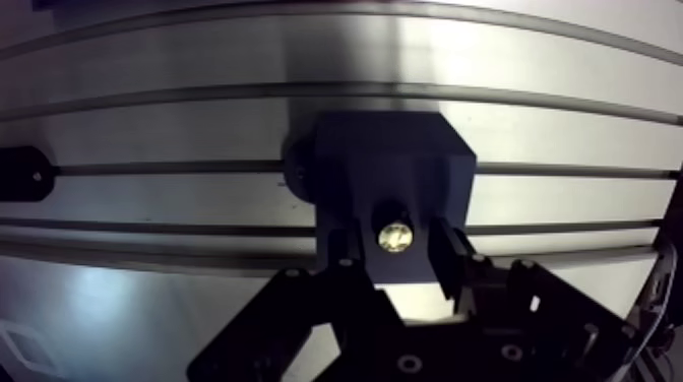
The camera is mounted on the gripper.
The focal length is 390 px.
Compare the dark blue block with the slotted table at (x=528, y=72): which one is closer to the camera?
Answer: dark blue block
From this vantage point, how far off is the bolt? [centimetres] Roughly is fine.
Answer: 18
